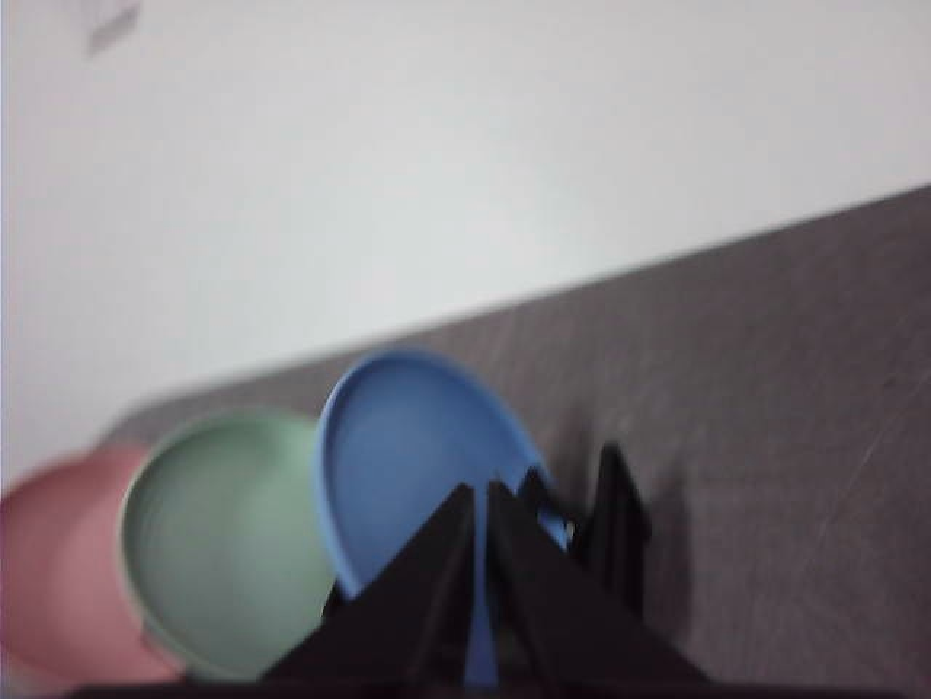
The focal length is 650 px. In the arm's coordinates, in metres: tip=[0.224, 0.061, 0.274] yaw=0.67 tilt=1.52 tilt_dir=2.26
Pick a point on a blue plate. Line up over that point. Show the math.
Blue plate: pixel (408, 444)
Spot straight below the gripper: below the picture
Gap right in the picture: about -0.097 m
Gap up in the picture: about 0.235 m
Picture right, in the arm's axes = (cos(yaw), sin(yaw)) = (cos(0.67), sin(0.67)) = (0.784, 0.621)
Picture up, in the arm's axes = (-sin(yaw), cos(yaw)) = (-0.621, 0.784)
Move = gap right * picture right + gap up * picture up = -0.097 * (0.784, 0.621) + 0.235 * (-0.621, 0.784) = (-0.222, 0.124) m
New position = tip + move = (0.224, 0.061) + (-0.222, 0.124) = (0.002, 0.185) m
Distance to move = sqrt((-0.222)^2 + 0.124^2) = 0.254 m
Lined up before moving (within 0.02 m)? 0.254 >= 0.02, so no
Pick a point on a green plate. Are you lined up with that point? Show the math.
Green plate: pixel (227, 546)
Spot straight below the gripper: below the picture
Gap right in the picture: about -0.245 m
Gap up in the picture: about 0.244 m
Picture right, in the arm's axes = (cos(yaw), sin(yaw)) = (cos(0.67), sin(0.67)) = (0.784, 0.621)
Picture up, in the arm's axes = (-sin(yaw), cos(yaw)) = (-0.621, 0.784)
Move = gap right * picture right + gap up * picture up = -0.245 * (0.784, 0.621) + 0.244 * (-0.621, 0.784) = (-0.344, 0.039) m
New position = tip + move = (0.224, 0.061) + (-0.344, 0.039) = (-0.120, 0.100) m
Distance to move = sqrt((-0.344)^2 + 0.039^2) = 0.346 m
Lined up (within 0.02 m)? 0.346 >= 0.02, so no
